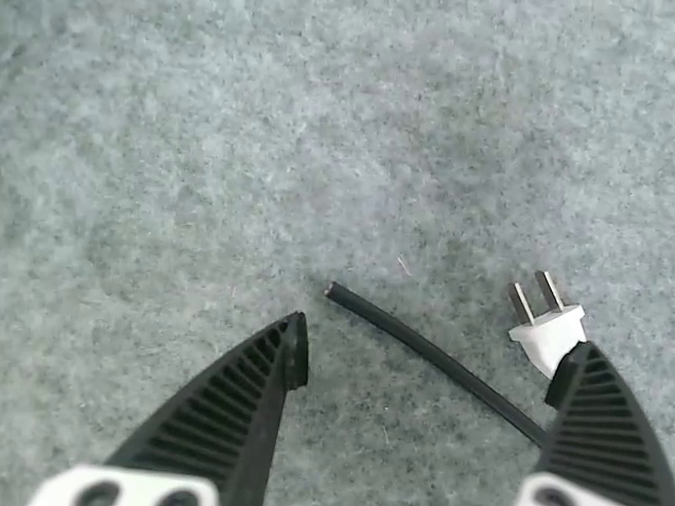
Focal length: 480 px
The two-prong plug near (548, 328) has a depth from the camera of 15.7 centimetres.
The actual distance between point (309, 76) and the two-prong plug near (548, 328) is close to 11.8 centimetres.
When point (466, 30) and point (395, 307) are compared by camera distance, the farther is point (466, 30).
